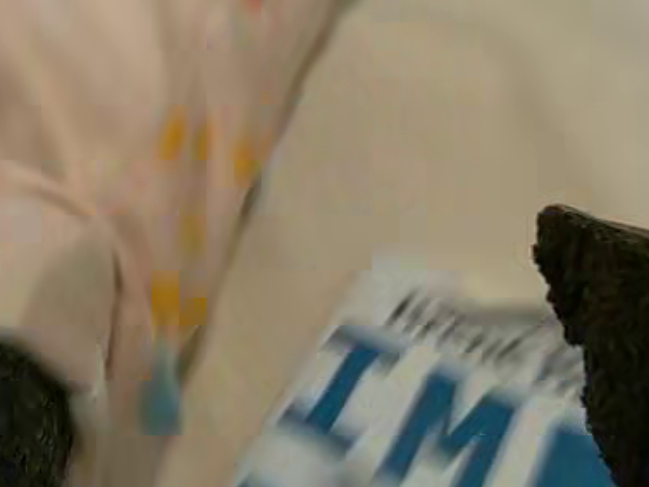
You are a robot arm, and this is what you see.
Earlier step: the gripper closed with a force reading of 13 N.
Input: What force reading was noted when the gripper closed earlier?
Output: The force reading was 13 N.
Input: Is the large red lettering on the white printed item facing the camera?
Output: The large lettering is blue, not red.
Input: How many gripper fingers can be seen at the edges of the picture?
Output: Two
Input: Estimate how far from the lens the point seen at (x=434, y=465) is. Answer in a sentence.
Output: I'd estimate 0.200 meters.
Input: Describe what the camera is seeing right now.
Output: A blurry view shows a beige surface with a white printed item carrying large blue letters at the lower right. On the left is pale pinkish material with orange marks and a small blue-grey patch. Dark, rough-textured gripper fingers show at the left and right edges.
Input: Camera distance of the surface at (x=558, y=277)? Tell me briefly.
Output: 0.108 meters, roughly.
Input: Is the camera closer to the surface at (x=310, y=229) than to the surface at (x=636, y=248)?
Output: No.
